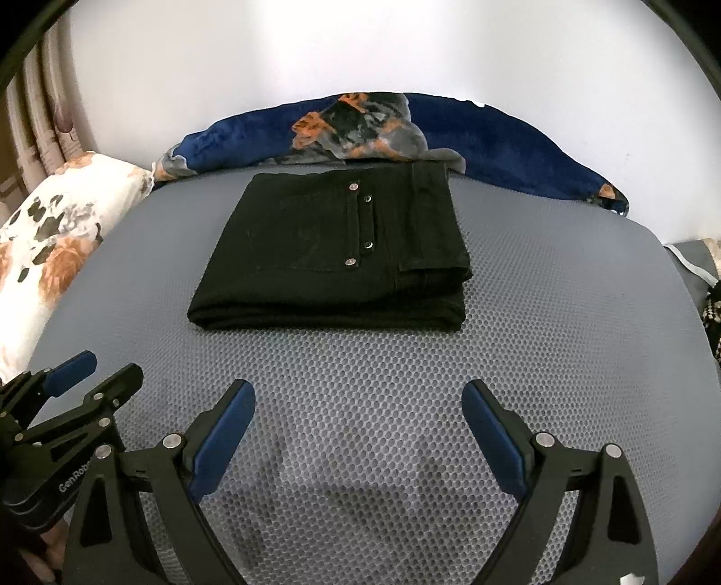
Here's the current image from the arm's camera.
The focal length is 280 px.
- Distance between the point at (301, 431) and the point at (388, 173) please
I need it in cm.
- Around 27.1 centimeters, point to point.
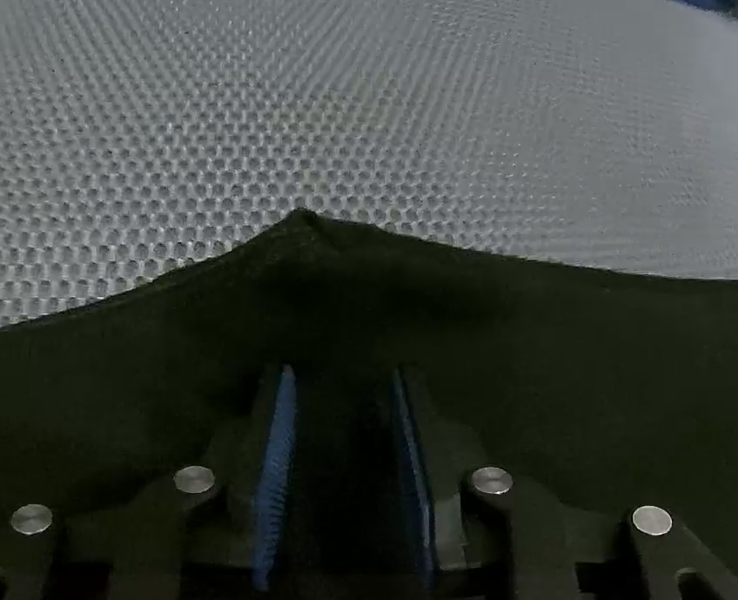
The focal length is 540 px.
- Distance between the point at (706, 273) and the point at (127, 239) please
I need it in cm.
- Around 25.2 centimeters, point to point.
